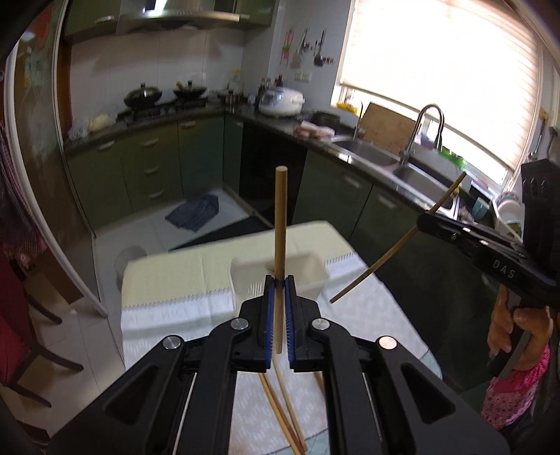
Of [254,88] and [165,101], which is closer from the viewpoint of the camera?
[165,101]

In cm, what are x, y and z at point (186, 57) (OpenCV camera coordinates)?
(-84.4, -158.1, 136.8)

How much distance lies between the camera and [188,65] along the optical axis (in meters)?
1.44

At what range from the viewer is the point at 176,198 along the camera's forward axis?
1.71 metres

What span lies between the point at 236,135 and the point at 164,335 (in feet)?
4.87

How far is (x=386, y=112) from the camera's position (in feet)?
3.71

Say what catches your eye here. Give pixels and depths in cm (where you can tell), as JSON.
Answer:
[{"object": "table", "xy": [168, 276], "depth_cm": 43.4}, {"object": "sticks", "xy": [281, 223]}, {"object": "stove", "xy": [160, 105]}, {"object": "utensil box", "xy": [307, 276], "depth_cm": 34.8}, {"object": "white cloth", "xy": [378, 315], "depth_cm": 43.0}, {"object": "sink", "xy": [370, 153], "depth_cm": 116.3}]

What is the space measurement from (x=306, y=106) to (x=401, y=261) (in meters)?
1.41

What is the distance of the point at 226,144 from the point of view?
1.66 metres

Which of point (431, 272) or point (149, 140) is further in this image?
point (149, 140)

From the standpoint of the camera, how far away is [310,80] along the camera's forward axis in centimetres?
142.7

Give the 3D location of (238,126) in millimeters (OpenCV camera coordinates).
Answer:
(-296, -757, 1448)

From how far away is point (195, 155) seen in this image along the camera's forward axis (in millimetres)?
1590

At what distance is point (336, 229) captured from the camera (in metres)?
1.12

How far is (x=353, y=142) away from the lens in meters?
1.20

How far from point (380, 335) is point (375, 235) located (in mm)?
631

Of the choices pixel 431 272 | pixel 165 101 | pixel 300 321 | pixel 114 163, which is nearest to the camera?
pixel 300 321
